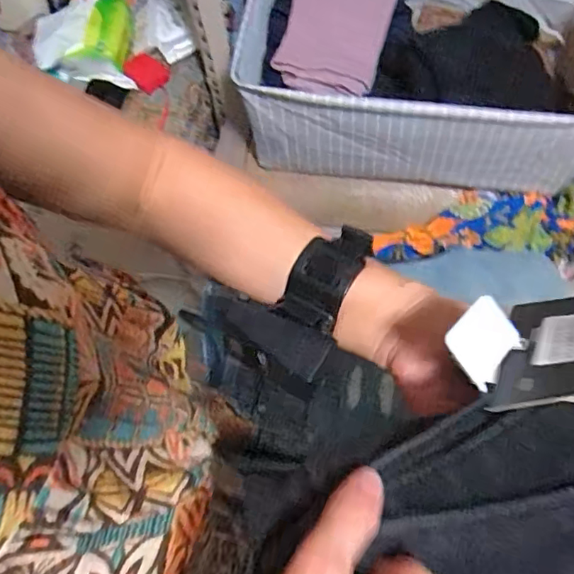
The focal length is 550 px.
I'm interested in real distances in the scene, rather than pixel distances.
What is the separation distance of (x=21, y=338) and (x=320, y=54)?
595mm

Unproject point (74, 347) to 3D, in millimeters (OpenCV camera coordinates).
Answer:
(-86, 24, 240)

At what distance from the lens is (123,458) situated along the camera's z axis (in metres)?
0.284

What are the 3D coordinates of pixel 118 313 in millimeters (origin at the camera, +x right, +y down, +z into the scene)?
(-84, 12, 294)

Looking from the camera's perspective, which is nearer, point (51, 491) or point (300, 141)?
point (51, 491)

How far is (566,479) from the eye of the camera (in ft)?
0.678

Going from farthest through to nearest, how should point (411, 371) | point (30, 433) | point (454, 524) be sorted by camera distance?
point (411, 371), point (30, 433), point (454, 524)

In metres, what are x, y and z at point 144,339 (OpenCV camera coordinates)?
(-0.076, 0.027, 0.315)

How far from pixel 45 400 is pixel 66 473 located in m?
0.035

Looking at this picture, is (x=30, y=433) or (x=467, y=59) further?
(x=467, y=59)

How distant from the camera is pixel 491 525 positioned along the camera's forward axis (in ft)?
0.646

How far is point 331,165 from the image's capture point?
2.401 feet

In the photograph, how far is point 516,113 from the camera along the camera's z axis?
57.9 cm

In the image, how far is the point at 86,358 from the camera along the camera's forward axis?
246 millimetres

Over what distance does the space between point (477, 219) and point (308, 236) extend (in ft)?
1.611

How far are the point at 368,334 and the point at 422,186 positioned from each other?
0.516 meters

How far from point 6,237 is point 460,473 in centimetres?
20.1

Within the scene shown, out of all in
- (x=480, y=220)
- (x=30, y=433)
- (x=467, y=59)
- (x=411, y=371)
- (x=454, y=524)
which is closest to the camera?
(x=454, y=524)

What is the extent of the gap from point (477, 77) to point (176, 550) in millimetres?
609

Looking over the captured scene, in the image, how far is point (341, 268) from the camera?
318 mm

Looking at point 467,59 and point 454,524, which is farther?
point 467,59

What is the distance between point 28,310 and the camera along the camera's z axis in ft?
0.728

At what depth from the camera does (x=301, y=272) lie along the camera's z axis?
324mm
